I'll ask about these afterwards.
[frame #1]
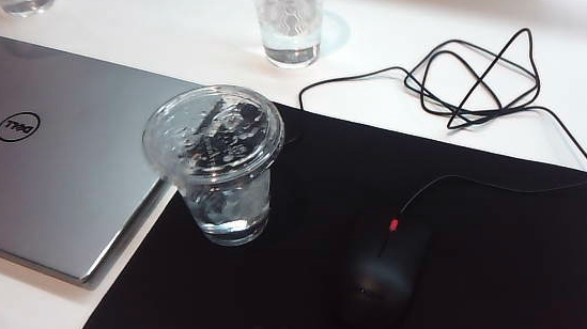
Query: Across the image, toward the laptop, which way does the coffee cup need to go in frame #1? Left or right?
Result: left
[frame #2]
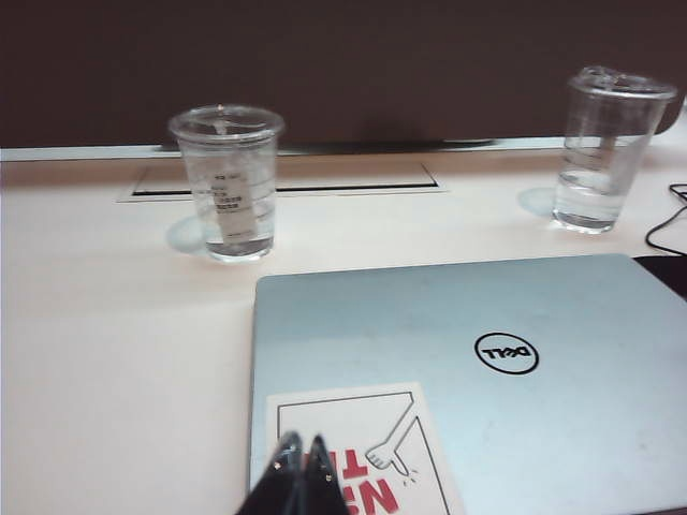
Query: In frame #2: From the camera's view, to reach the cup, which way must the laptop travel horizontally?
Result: left
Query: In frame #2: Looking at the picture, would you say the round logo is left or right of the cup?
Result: right
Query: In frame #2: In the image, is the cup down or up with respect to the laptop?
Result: up
